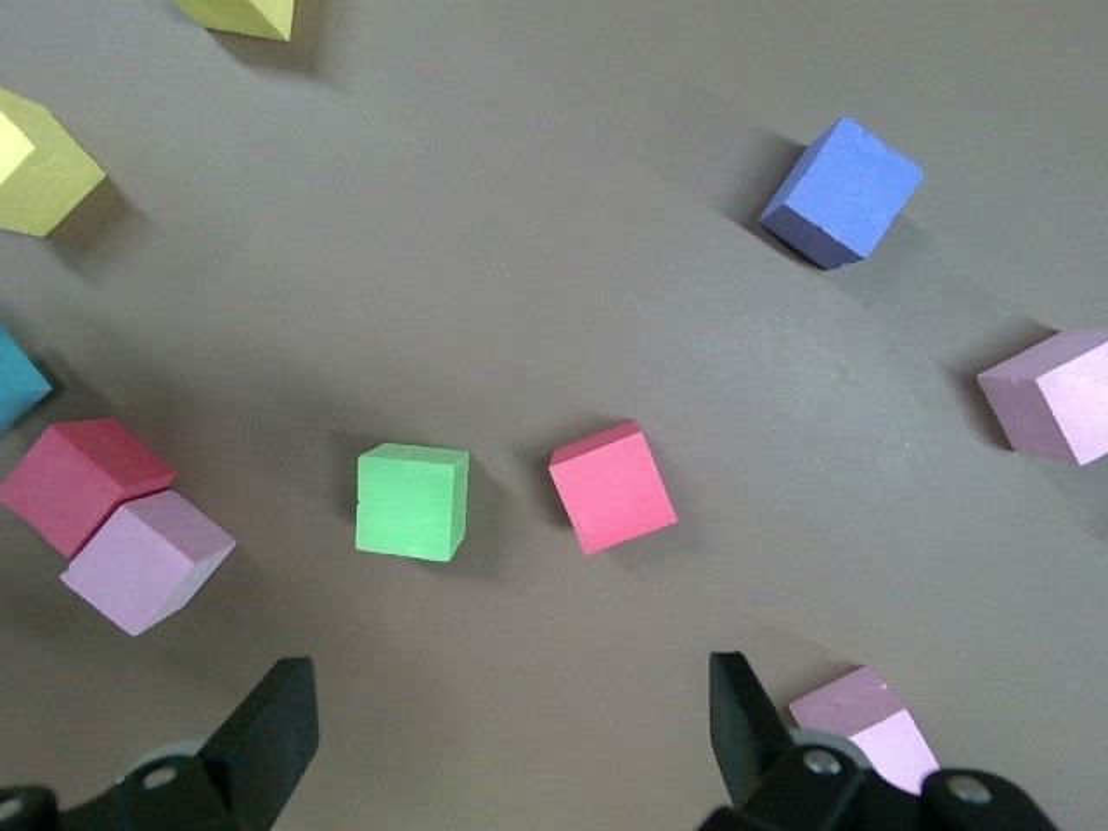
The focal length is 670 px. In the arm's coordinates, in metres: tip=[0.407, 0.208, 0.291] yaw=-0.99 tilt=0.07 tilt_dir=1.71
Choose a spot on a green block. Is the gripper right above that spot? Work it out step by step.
Green block: at (412, 502)
Going straight down, the gripper lands at: (559, 483)
Gap right in the image ~ -0.089 m
Gap up in the image ~ -0.011 m
Image right, in the arm's axes = (cos(yaw), sin(yaw)) = (cos(-0.99), sin(-0.99)) = (0.549, -0.836)
Image up, in the arm's axes = (-sin(yaw), cos(yaw)) = (0.836, 0.549)
Move = gap right * image right + gap up * image up = -0.089 * (0.549, -0.836) + (-0.011) * (0.836, 0.549) = (-0.058, 0.068) m
New position = tip + move = (0.407, 0.208) + (-0.058, 0.068) = (0.349, 0.276) m
Length of the move = sqrt((-0.058)**2 + 0.068**2) = 0.089 m
Lined up (within 0.02 m)? 0.089 >= 0.02, so no
